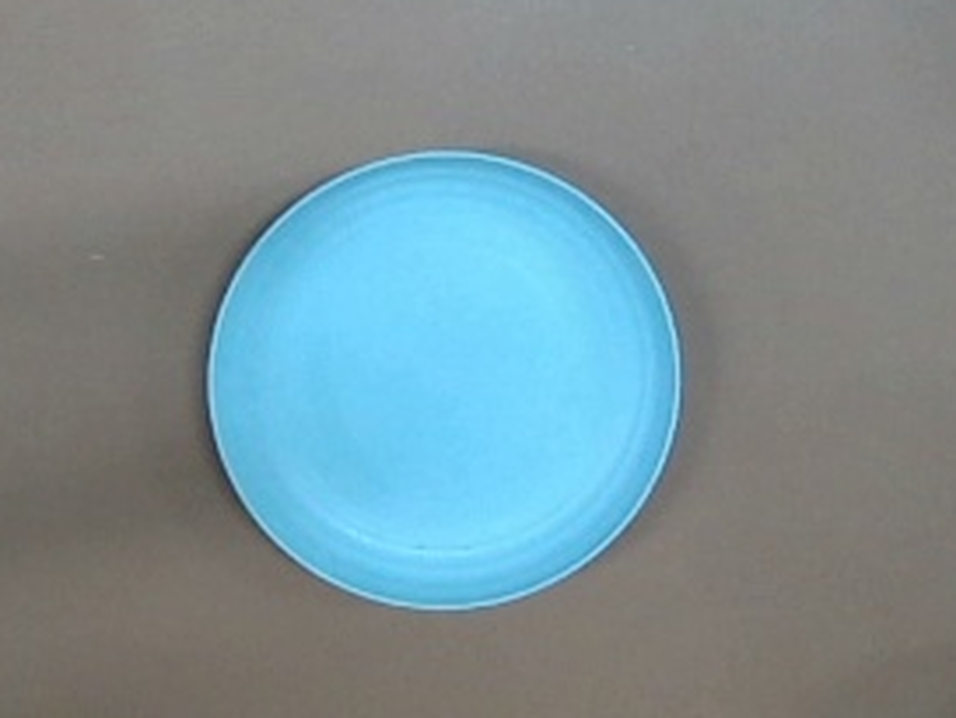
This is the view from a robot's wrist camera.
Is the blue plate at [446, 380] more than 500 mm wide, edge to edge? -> no
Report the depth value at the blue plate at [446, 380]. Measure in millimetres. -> 593 mm
